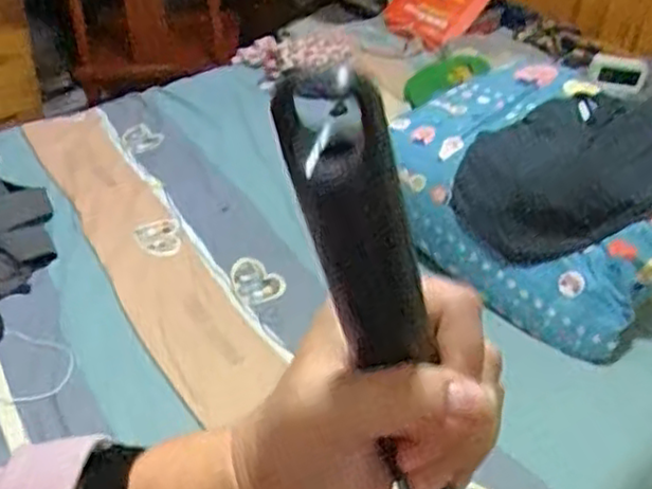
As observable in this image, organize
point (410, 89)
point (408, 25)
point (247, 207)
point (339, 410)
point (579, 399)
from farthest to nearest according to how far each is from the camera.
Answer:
point (408, 25), point (410, 89), point (247, 207), point (579, 399), point (339, 410)

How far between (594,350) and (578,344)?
2.8cm

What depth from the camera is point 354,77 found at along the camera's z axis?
7.018 feet

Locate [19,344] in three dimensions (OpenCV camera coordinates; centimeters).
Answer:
(-56.3, 18.4, 134.7)

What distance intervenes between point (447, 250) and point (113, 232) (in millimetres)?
725

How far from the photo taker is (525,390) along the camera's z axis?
4.437 ft

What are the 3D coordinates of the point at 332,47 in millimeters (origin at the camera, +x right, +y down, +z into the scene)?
(20, -581, 2196)

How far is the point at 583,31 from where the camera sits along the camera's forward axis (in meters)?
2.388

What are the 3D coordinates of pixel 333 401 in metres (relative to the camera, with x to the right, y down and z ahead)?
(0.002, 0.049, 0.233)

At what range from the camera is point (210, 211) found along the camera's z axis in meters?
1.658

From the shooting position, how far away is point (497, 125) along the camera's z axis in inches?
57.31

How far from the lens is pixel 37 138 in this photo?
1784 millimetres

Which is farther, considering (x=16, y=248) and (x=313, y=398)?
(x=16, y=248)

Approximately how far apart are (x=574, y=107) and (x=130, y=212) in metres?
0.953

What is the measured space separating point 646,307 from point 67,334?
1079mm

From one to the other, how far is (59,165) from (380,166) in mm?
1643

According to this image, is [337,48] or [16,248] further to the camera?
[337,48]

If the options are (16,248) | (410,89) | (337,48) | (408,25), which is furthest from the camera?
(408,25)

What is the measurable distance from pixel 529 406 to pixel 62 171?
1.140 m

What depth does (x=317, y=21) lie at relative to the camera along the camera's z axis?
2.577 meters

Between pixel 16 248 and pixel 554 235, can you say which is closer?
pixel 554 235

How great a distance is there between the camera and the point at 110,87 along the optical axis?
257.4cm

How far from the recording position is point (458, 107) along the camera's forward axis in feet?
4.848
